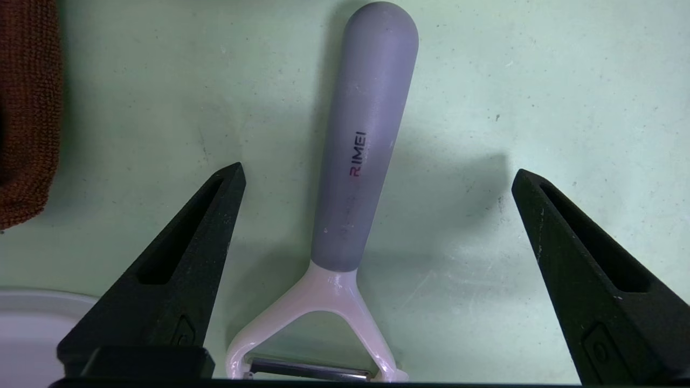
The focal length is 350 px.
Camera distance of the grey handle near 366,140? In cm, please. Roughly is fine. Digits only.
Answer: 10
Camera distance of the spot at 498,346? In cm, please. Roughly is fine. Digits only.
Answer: 14
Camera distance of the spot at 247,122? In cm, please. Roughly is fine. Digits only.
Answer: 11
